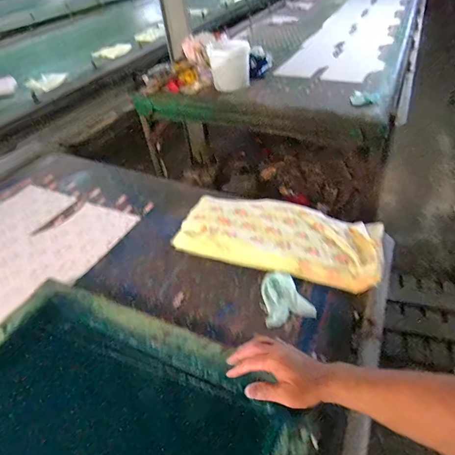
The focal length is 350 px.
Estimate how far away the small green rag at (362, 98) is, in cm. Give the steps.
Edge pixels: (349, 98), (379, 98)
Physical size ≈ 12.9 cm
Apparent size = 379 - 349 = 30 px
Distance from the camera = focal length · physical size / apparent size = 350 · 12.9 / 30 = 150.5 cm
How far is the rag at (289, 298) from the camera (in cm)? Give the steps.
Edge pixels: (277, 272), (277, 328)
Physical size ≈ 12.9 cm
Apparent size = 328 - 272 = 56 px
Distance from the camera = focal length · physical size / apparent size = 350 · 12.9 / 56 = 80.6 cm
